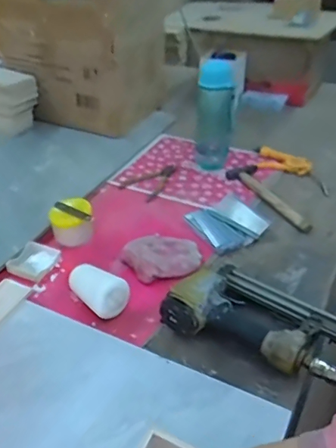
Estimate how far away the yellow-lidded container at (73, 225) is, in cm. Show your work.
Endpoints: (71, 197), (71, 247)
Real size ≈ 9.3 cm
Apparent size = 247 − 197 = 50 px
Focal length ≈ 460 px
Depth = focal length × real size ÷ apparent size = 460 × 9.3 ÷ 50 = 85.6 cm
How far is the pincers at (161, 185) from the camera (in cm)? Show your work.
Endpoints: (119, 188), (177, 167)
Real size ≈ 13.8 cm
Apparent size = √((177 − 119)² + (188 − 167)²) = 62 px
Depth = focal length × real size ÷ apparent size = 460 × 13.8 ÷ 62 = 102.4 cm
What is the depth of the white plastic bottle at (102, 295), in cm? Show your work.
Endpoints: (76, 266), (123, 310)
Real size ≈ 10.1 cm
Apparent size = √((123 − 76)² + (310 − 266)²) = 64 px
Depth = focal length × real size ÷ apparent size = 460 × 10.1 ÷ 64 = 72.6 cm
